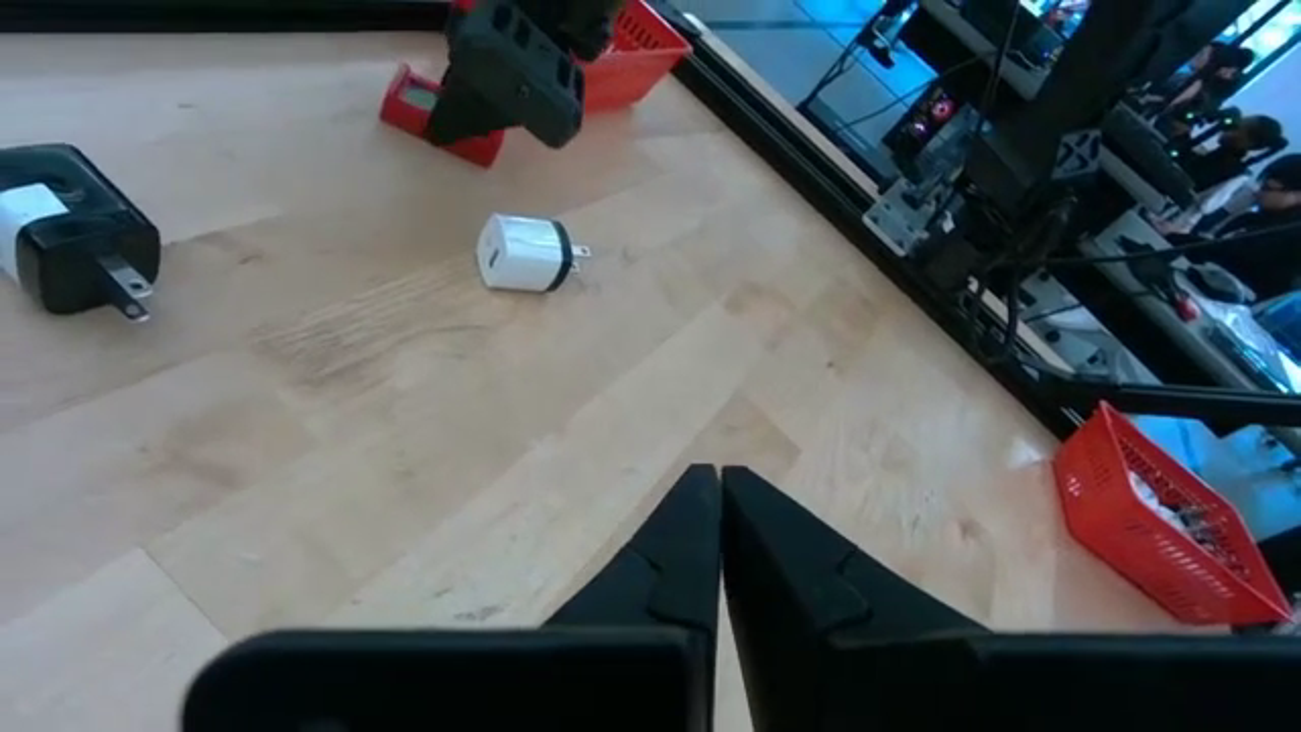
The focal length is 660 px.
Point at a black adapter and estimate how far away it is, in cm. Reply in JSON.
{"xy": [80, 249], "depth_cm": 18.6}
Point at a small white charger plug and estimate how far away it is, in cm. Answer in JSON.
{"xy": [531, 253], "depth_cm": 29.6}
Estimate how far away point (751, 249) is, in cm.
47.0
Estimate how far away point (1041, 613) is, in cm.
38.8
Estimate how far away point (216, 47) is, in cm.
30.5
